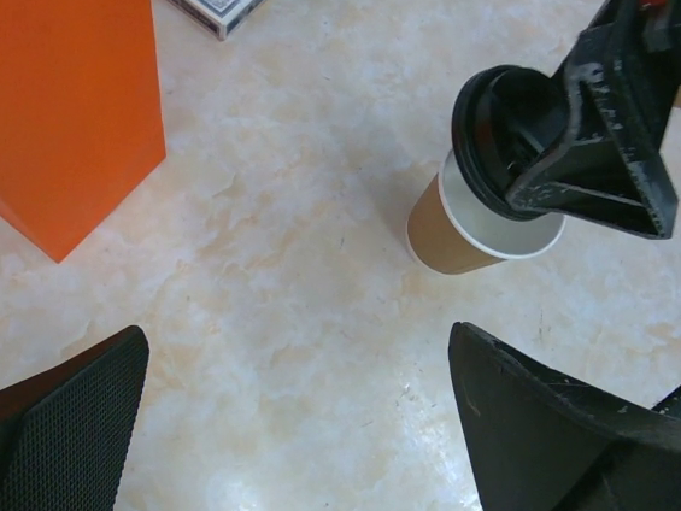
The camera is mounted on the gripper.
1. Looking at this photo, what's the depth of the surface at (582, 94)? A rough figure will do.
Around 0.19m
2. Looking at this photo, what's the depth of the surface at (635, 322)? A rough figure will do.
Around 0.45m
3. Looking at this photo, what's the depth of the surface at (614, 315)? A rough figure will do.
Around 0.44m
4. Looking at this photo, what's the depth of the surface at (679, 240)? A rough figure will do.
Around 0.48m
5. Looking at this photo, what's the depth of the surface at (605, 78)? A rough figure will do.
Around 0.18m
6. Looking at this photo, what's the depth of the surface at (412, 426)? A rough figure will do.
Around 0.37m
